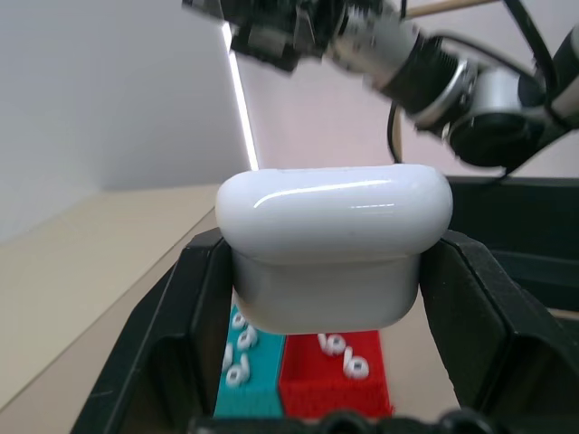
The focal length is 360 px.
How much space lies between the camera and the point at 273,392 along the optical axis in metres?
0.239

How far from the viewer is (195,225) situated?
568 mm

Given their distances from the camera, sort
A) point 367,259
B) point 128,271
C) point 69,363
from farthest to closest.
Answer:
point 128,271
point 69,363
point 367,259

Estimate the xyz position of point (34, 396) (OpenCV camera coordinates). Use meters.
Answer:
(-0.214, 0.149, 0.294)

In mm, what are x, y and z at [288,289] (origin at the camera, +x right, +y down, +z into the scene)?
(0, 18, 89)

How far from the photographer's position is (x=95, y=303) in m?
0.407

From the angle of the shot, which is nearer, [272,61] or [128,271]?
[272,61]

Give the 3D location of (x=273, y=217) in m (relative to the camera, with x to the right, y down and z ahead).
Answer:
(-0.003, 0.000, 0.074)

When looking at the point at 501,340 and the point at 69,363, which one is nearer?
the point at 501,340

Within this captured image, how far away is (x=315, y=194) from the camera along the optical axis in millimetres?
75

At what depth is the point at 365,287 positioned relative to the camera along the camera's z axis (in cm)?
8.9

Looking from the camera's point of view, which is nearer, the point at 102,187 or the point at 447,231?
the point at 447,231

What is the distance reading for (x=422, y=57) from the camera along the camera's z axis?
10.21 inches

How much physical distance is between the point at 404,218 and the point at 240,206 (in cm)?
3.4

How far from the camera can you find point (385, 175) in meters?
0.076

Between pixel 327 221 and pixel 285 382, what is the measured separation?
192 mm

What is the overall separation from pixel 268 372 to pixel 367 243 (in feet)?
0.764

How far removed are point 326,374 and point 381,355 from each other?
0.147ft

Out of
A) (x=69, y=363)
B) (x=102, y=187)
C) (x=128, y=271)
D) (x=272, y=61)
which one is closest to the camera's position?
(x=272, y=61)

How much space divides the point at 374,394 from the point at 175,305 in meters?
0.200

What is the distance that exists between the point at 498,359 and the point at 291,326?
0.049 m

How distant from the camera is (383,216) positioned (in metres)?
0.074

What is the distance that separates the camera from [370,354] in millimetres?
274
